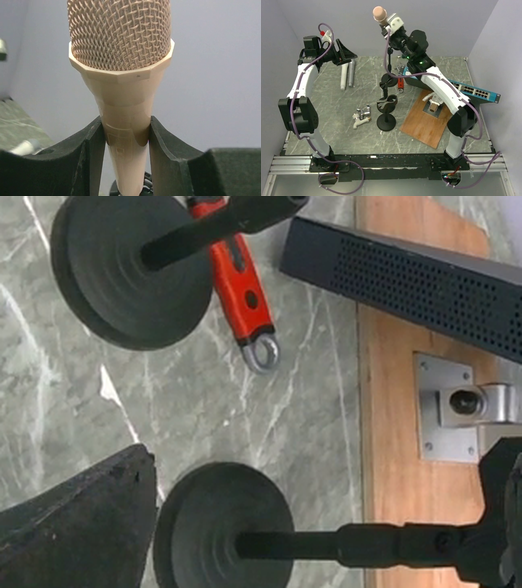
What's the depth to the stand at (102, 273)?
42 centimetres or so.
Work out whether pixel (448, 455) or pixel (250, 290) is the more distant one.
Farther: pixel (448, 455)
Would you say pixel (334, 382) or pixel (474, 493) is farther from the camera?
Looks like pixel (474, 493).
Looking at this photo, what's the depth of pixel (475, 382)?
Approximately 70 centimetres.
